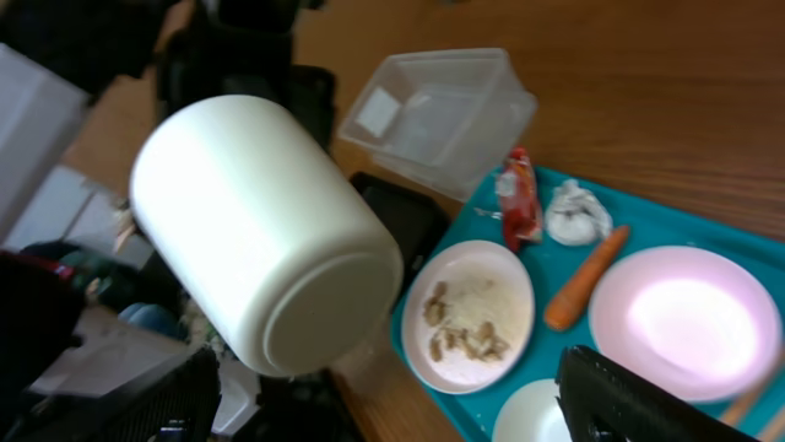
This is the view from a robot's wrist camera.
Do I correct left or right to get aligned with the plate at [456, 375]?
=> right
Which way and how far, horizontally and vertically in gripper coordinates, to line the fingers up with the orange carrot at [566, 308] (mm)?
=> right by 172 mm and down by 170 mm
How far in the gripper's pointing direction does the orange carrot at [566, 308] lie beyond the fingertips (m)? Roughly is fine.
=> 0.25 m
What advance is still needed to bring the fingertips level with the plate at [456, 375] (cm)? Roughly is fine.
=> 27 cm
